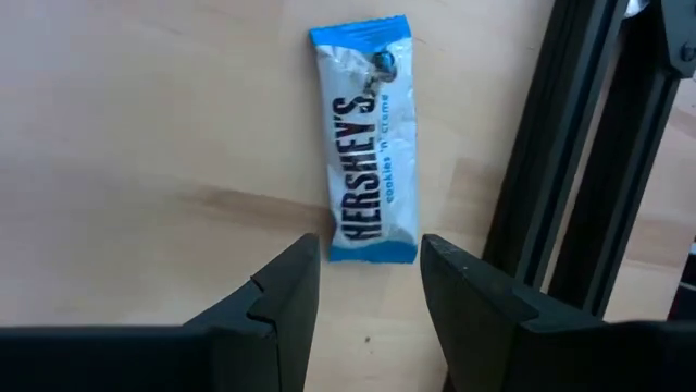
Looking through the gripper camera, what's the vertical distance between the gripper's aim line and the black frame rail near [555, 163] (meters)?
0.016 m up
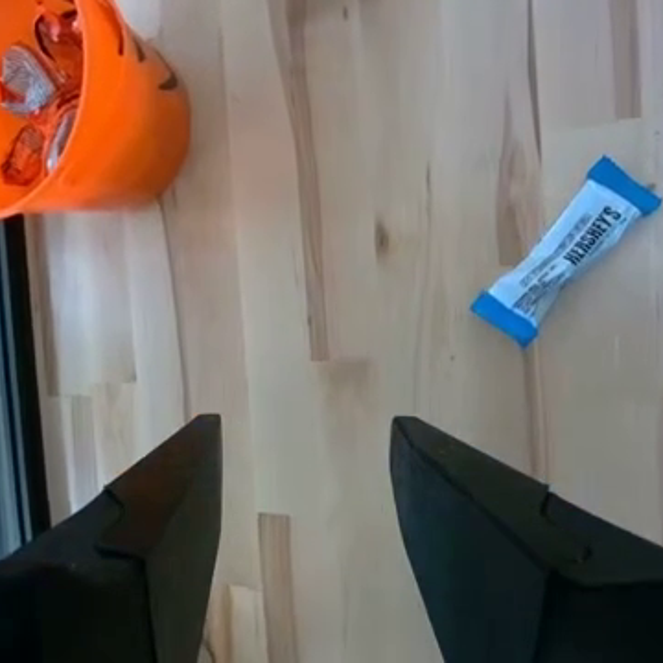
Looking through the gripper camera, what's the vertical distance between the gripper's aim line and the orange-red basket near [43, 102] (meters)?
0.066 m up
